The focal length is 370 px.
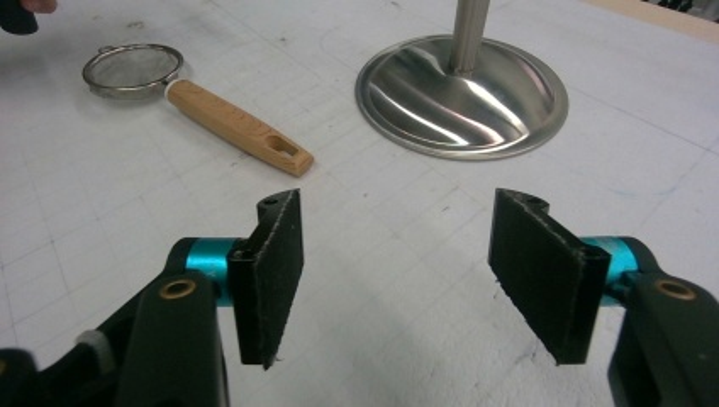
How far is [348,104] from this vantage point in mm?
261

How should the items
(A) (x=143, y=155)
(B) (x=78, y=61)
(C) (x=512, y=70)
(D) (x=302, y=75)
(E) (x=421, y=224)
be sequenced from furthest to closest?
(B) (x=78, y=61), (D) (x=302, y=75), (C) (x=512, y=70), (A) (x=143, y=155), (E) (x=421, y=224)

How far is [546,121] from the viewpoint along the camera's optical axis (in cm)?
23.1

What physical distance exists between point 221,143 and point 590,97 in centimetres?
25.2

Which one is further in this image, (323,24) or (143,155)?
(323,24)

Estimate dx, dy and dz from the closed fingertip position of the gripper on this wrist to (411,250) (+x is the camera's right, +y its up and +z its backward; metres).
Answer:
(0.017, -0.014, -0.071)

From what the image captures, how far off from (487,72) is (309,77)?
0.131 metres

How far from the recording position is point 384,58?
28.8cm

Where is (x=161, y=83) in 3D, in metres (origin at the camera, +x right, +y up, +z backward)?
(-0.151, 0.093, -0.282)

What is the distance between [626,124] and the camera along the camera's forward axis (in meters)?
0.232

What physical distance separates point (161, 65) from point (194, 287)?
1.006ft

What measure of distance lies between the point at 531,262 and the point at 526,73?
217 millimetres

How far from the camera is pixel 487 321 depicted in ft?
0.521

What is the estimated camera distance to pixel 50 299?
0.177 metres

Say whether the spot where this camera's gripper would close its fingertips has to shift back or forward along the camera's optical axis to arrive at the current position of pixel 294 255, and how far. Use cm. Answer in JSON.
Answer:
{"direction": "back", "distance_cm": 1.7}

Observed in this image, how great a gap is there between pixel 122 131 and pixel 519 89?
0.274 metres

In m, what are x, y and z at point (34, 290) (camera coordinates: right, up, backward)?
(-0.160, -0.043, -0.180)

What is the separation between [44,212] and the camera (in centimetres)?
21.2

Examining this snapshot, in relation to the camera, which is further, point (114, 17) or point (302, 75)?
point (114, 17)

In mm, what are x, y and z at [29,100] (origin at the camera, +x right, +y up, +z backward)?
(-255, 80, -284)

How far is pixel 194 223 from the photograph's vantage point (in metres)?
0.202

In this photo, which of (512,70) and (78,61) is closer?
(512,70)

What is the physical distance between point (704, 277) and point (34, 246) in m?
0.333

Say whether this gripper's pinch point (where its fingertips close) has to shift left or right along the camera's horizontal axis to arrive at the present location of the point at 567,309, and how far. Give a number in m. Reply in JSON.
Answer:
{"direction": "right", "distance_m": 0.033}

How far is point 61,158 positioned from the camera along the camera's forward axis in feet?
0.789

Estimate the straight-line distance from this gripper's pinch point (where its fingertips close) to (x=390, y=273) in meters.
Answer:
0.069

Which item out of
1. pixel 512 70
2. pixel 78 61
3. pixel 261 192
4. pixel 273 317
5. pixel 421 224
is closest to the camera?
pixel 273 317
